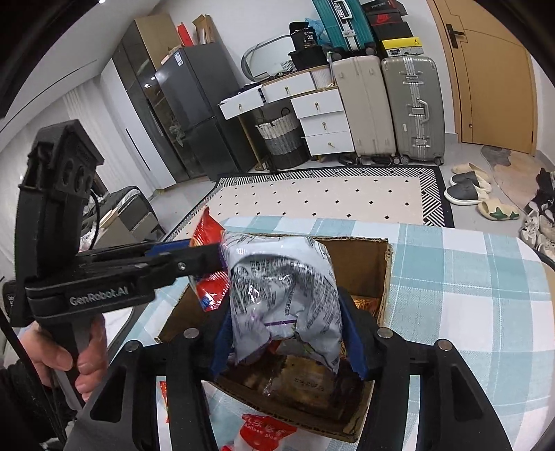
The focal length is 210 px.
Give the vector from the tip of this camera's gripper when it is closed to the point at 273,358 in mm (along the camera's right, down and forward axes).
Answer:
(-18, 103, 93)

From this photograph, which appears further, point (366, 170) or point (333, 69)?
point (366, 170)

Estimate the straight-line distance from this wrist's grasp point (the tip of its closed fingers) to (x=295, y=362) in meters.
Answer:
0.133

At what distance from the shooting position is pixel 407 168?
4.270 feet

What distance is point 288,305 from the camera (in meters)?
0.098

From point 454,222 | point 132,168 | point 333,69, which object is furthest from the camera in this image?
point 132,168

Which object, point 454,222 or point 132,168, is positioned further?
point 132,168

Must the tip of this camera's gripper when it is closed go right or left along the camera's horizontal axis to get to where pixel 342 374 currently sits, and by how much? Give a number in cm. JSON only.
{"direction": "right", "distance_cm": 5.6}

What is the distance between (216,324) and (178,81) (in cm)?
241.8

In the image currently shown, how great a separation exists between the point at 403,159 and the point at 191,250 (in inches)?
63.81

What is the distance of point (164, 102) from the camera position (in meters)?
1.883

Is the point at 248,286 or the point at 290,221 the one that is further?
the point at 290,221

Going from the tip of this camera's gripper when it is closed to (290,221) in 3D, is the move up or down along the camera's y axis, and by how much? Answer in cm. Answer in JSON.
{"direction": "up", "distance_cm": 7.4}

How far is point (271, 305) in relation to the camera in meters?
0.096

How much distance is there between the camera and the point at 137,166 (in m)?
2.902

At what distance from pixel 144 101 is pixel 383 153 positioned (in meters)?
2.931

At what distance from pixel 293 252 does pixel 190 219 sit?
2.052 meters

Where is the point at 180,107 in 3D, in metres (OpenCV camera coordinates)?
(-1.150, -1.432, 1.762)

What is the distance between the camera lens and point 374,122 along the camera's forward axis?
1.254m

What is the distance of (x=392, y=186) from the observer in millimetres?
1222

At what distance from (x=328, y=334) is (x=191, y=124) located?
245.7cm

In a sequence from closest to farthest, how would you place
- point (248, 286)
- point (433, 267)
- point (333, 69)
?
point (248, 286) < point (433, 267) < point (333, 69)

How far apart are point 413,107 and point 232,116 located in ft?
4.888

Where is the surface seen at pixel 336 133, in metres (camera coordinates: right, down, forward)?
(0.380, -0.819, 1.470)

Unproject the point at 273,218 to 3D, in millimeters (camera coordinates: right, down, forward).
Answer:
(-30, -46, 457)

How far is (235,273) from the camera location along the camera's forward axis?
3.86 inches

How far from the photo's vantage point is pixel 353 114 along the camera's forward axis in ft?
4.186
